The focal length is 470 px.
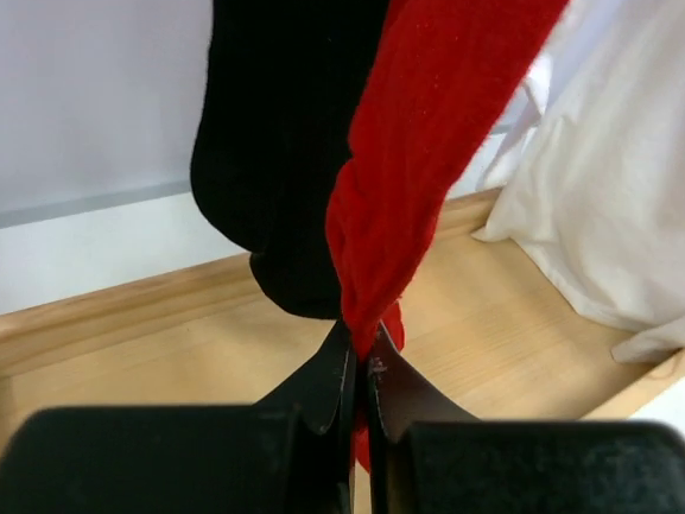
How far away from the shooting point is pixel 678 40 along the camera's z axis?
295 mm

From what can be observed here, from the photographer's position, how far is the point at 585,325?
438 millimetres

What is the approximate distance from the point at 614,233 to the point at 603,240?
1.3cm

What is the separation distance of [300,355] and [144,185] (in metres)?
0.23

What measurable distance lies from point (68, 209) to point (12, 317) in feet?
0.53

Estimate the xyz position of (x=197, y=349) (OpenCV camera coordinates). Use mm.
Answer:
(-108, 69, 347)

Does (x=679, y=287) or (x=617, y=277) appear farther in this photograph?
(x=617, y=277)

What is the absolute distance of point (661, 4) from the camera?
0.29 m

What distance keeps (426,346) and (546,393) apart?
10.8cm

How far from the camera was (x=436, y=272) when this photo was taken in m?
0.45

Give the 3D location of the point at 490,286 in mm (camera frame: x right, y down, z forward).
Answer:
(145, 29, 447)

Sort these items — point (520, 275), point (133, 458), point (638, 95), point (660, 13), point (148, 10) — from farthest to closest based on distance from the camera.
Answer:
point (520, 275) > point (148, 10) > point (638, 95) > point (660, 13) > point (133, 458)

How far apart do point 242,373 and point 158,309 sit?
76 millimetres

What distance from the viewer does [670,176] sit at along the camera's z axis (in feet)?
1.11

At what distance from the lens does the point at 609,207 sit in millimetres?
376

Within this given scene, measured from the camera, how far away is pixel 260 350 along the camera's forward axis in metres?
0.36

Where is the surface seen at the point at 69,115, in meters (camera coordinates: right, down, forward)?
(-0.219, -0.113, 0.377)

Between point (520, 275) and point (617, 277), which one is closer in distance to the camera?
point (617, 277)

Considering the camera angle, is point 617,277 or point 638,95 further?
point 617,277

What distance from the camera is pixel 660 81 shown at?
0.31 m

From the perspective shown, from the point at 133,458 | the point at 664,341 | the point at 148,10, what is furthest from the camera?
the point at 664,341

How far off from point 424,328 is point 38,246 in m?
0.33

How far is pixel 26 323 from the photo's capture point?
0.949ft
